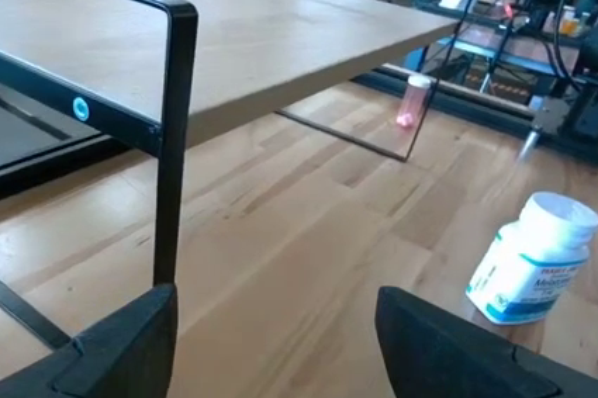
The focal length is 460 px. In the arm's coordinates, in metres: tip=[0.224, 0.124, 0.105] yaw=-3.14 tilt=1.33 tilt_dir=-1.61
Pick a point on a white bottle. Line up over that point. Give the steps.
White bottle: pixel (538, 255)
Spot straight below the gripper: below the picture
Gap right in the picture ≈ 0.174 m
Gap up in the picture ≈ 0.136 m
Picture right, in the arm's axes = (cos(yaw), sin(yaw)) = (cos(-3.14), sin(-3.14)) = (-1.000, -0.002)
Picture up, in the arm's axes = (-sin(yaw), cos(yaw)) = (0.002, -1.000)
Move = gap right × picture right + gap up × picture up = 0.174 × (-1.000, -0.002) + 0.136 × (0.002, -1.000) = (-0.174, -0.136) m
New position = tip + move = (0.224, 0.124) + (-0.174, -0.136) = (0.050, -0.012) m
Length of the move = √((-0.174)² + (-0.136)²) = 0.221 m
Lined up to begin with (within 0.02 m)? 0.221 ≥ 0.02, so no
